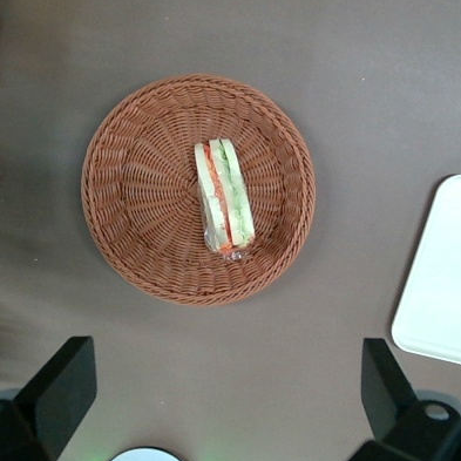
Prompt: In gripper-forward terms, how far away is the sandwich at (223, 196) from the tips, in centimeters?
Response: 38.6 centimeters

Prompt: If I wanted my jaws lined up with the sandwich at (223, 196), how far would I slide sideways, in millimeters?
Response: 36 millimeters to the left

